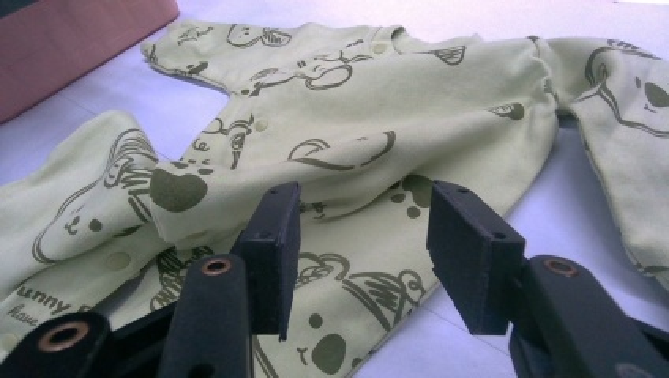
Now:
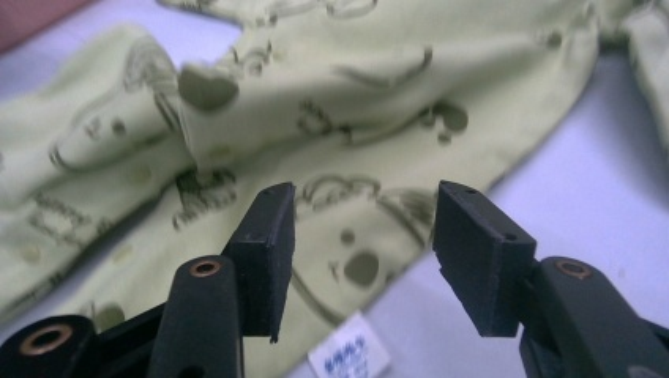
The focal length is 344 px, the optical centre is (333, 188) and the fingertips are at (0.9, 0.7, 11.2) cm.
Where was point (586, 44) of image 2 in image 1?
[546, 118]
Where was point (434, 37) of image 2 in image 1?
[405, 110]
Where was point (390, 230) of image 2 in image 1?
[357, 313]
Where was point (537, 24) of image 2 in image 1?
[500, 98]
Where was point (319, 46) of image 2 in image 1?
[298, 117]
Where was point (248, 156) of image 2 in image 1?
[225, 236]
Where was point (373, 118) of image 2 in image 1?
[343, 197]
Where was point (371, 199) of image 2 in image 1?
[339, 278]
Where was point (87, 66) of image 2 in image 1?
[75, 154]
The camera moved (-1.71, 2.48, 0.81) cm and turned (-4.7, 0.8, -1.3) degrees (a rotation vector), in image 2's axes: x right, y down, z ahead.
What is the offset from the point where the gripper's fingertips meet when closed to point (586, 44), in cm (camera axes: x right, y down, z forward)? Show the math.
In image 1: (546, 118)
Lens distortion: small
With the camera's turn undone = (546, 118) rotated by (4.7, -0.8, 1.3) degrees = (545, 94)
Shift in y = 94 - 44 = 50 px
Pixels from centre = 94 - 188 = -94 px
Depth = (focal length × move down - pixels from centre × move ahead) / shift = (344 × 2.48 - (-94) × 0.81) / 50 = (853.12 - (-76.14)) / 50 = 929.26 / 50 = 18.6 cm
Right of the camera ≈ 13.8 cm
Down from the camera ≈ -7.9 cm
Offset = (right, down, depth) - fingertips = (13.8, -7.9, 18.6) - (0.9, 0.7, 11.2) = (12.9, -8.6, 7.4) cm
Between the fingers? no
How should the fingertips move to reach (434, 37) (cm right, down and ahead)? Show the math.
In image 1: (405, 110)
Lens distortion: small
With the camera's turn undone = (405, 110) rotated by (4.7, -0.8, 1.3) degrees = (404, 82)
Shift in y = 82 - 37 = 45 px
Pixels from centre = 82 - 188 = -106 px
Depth = (focal length × move down - pixels from centre × move ahead) / shift = (344 × 2.48 - (-106) × 0.81) / 45 = (853.12 - (-85.86)) / 45 = 938.98 / 45 = 20.9 cm
Right of the camera = (x - centre x) × depth / focal length = (434 - 333) × 20.9 / 344 = 6.1 cm
Down from the camera = (y - centre y) × depth / focal length = (37 - 188) × 20.9 / 344 = -9.2 cm
Offset = (right, down, depth) - fingertips = (6.1, -9.2, 20.9) - (0.9, 0.7, 11.2) = (5.2, -9.9, 9.7) cm
Between the fingers? no
